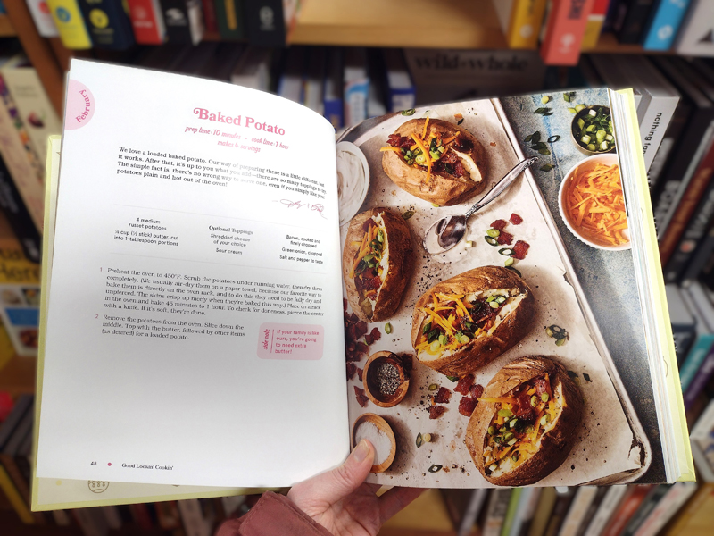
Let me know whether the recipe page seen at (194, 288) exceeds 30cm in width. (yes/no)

No

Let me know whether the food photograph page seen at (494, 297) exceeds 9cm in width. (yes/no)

Yes

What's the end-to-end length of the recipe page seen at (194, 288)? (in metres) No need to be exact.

About 0.25m

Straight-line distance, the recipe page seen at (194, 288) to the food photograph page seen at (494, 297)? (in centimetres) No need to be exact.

About 18cm

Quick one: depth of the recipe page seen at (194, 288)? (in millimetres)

About 297mm

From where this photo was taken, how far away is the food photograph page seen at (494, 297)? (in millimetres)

About 305mm

